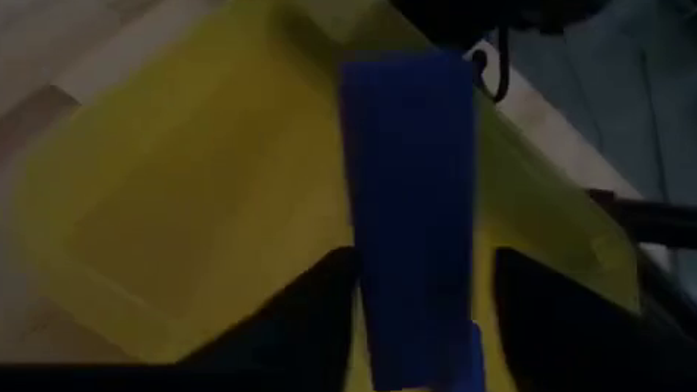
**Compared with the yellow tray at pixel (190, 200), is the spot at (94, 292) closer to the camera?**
yes

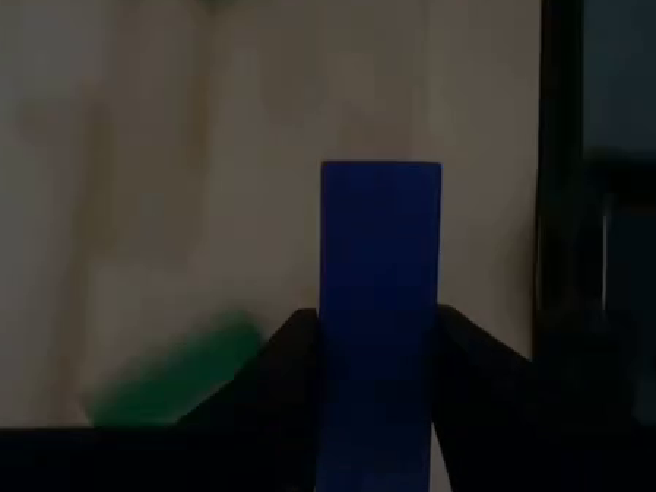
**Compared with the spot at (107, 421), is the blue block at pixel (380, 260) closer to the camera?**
yes

